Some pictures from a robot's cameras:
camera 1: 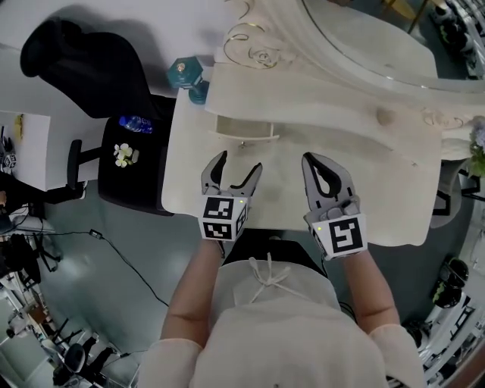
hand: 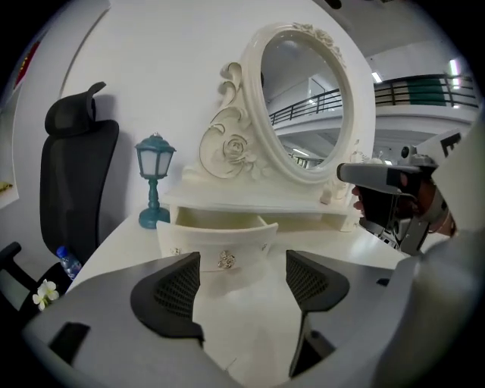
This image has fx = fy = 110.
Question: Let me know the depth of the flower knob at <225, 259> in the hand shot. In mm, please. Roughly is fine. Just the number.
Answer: 149

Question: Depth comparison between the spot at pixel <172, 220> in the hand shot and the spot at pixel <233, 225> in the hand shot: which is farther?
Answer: spot at pixel <233, 225> in the hand shot

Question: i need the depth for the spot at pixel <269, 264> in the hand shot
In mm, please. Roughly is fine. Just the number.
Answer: 187

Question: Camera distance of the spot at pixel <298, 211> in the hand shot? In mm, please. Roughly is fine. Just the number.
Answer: 238

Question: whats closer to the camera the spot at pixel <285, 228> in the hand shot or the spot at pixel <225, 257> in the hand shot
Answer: spot at pixel <225, 257> in the hand shot

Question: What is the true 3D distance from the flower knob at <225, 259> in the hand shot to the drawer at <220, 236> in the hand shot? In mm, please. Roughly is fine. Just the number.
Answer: 45

